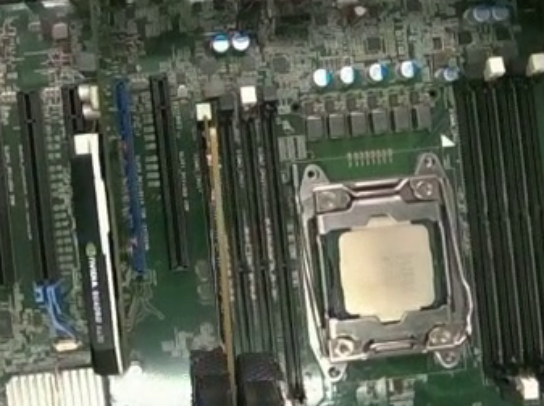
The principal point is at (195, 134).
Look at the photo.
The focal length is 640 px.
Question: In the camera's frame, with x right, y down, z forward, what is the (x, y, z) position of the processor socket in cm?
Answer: (8.8, 6.0, 29.5)

